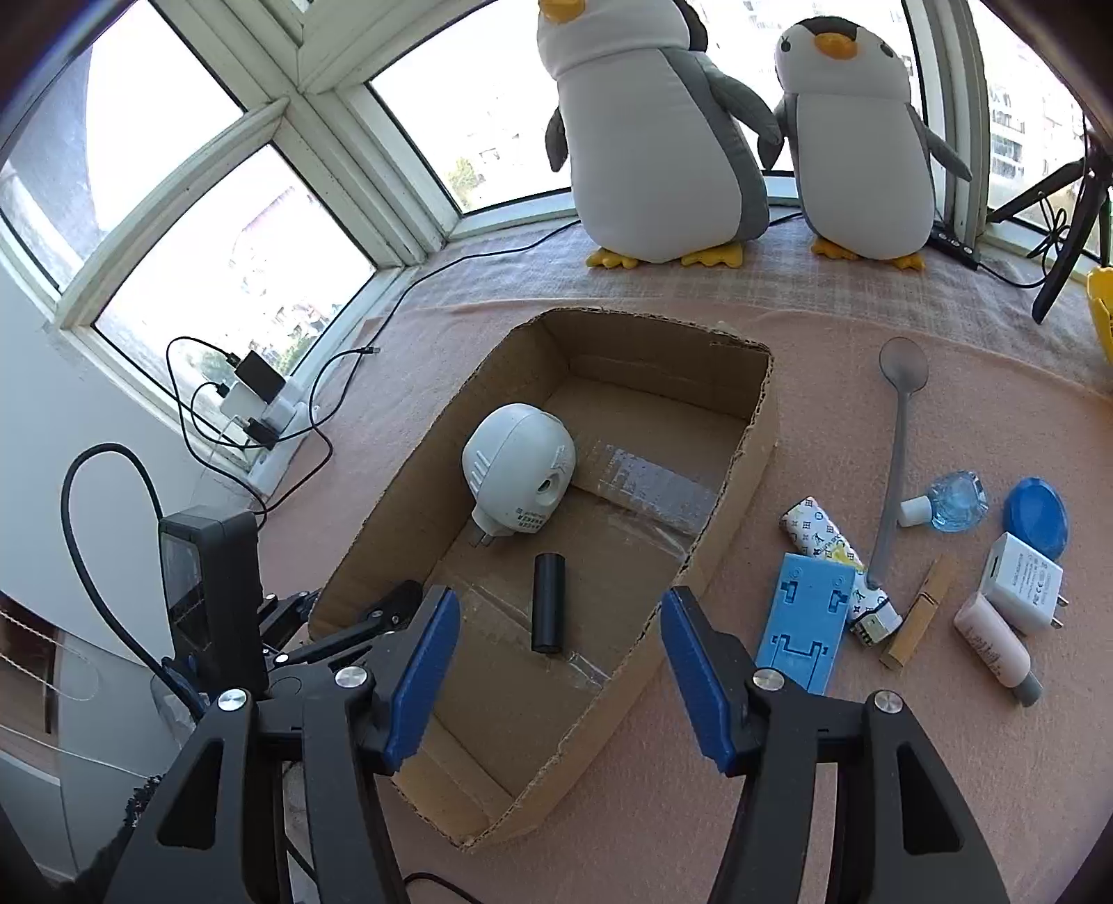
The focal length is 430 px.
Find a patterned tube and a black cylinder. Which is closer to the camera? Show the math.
Patterned tube: at (830, 550), depth ≈ 17.2 cm
Black cylinder: at (547, 602), depth ≈ 21.3 cm
Depths: 17.2 < 21.3
Answer: patterned tube
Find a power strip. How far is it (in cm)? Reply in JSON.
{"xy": [270, 469], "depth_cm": 43.2}
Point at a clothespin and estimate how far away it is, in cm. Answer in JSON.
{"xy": [917, 612], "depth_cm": 13.7}
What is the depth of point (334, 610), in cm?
22.8
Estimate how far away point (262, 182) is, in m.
0.39
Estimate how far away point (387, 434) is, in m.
0.38
